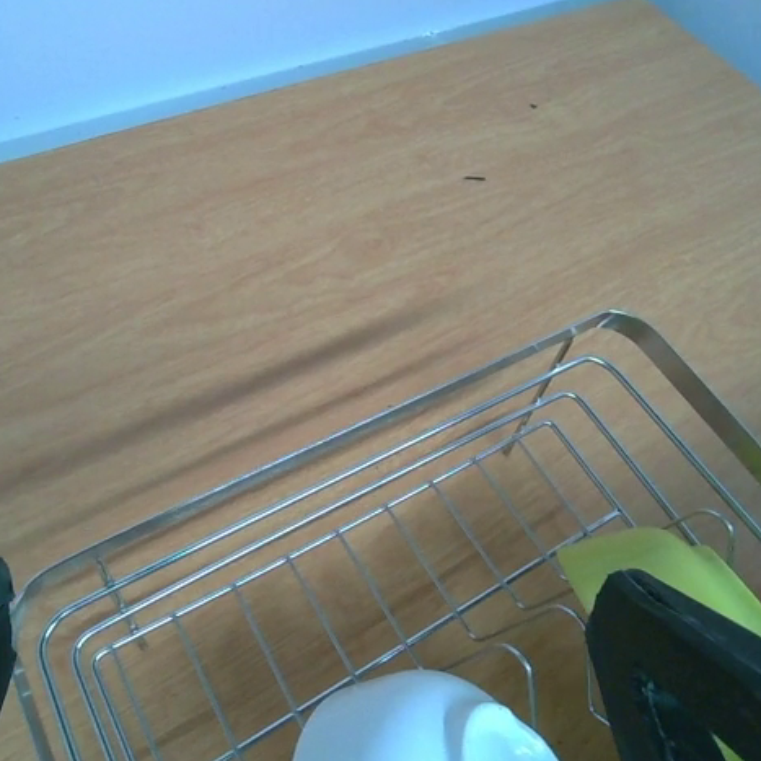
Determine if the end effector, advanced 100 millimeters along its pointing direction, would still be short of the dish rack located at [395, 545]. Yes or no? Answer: yes
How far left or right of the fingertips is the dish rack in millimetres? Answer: 49 millimeters right
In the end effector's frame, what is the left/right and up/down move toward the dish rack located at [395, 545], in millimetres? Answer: 49 millimeters right / 163 millimeters down
